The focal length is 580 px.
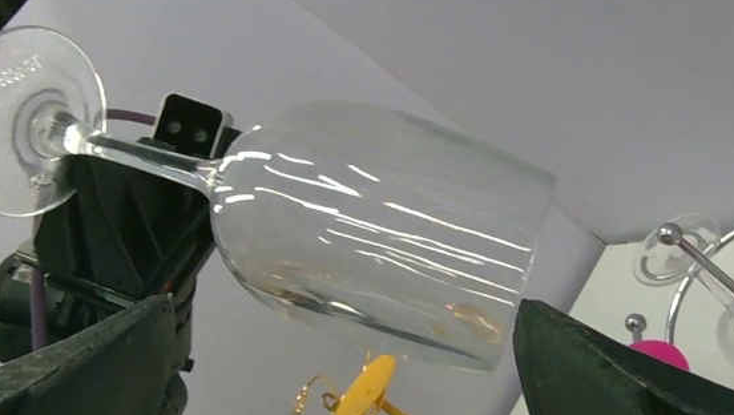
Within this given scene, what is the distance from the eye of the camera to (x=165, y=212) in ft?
0.935

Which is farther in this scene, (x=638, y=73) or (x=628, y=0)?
(x=638, y=73)

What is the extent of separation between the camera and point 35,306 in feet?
1.088

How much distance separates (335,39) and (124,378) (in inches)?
33.41

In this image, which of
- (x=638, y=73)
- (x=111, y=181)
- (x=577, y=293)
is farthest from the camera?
(x=577, y=293)

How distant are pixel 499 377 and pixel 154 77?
2.294 feet

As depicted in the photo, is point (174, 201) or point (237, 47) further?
point (237, 47)

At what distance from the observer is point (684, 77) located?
603 millimetres

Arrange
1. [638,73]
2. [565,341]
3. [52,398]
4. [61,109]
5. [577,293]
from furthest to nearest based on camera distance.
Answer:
[577,293]
[638,73]
[61,109]
[565,341]
[52,398]

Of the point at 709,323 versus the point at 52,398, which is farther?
the point at 709,323

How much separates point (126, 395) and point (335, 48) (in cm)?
84.2

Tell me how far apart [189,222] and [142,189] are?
0.035 metres

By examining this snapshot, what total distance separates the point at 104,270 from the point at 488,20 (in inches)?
22.29

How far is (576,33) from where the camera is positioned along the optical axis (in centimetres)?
63.8

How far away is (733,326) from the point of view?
0.458 m

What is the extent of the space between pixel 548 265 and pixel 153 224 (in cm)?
81.0

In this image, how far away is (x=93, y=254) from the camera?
26.2cm

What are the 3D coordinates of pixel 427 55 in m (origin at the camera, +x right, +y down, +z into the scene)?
(0.085, -0.214, 0.829)

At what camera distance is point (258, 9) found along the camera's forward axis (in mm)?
879

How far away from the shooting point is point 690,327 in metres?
0.704

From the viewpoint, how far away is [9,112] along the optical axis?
202 millimetres

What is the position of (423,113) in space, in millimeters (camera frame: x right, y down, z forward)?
(90, -149, 935)

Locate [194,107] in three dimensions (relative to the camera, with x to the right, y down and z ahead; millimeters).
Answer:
(-112, -65, 376)
